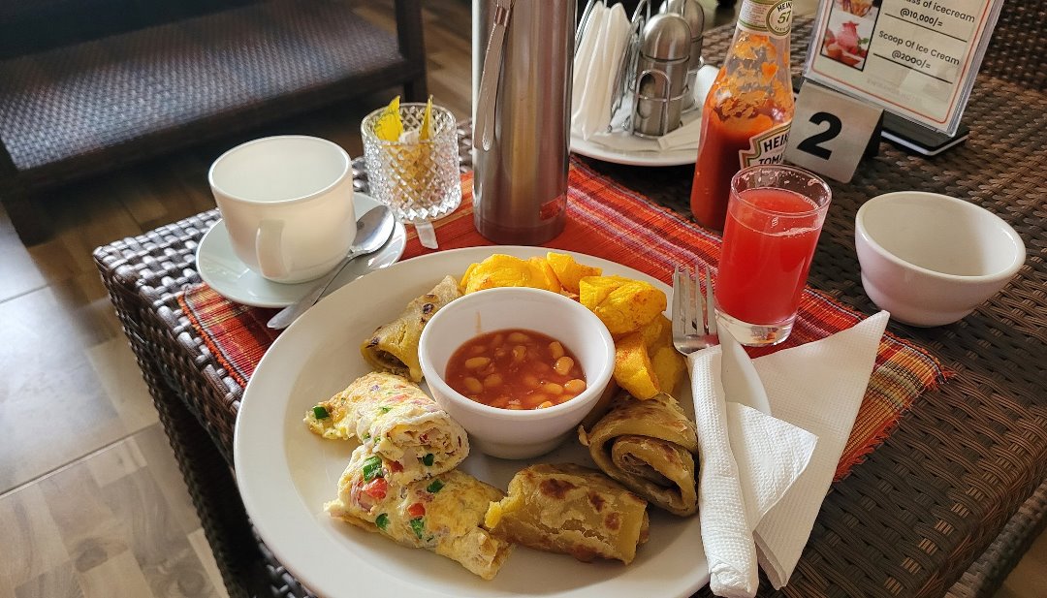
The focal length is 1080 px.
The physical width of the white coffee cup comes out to 9.7 cm.
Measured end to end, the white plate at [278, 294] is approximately 13.4 cm.
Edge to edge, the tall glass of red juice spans 5.4 cm.
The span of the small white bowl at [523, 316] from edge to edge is 10.6 cm.
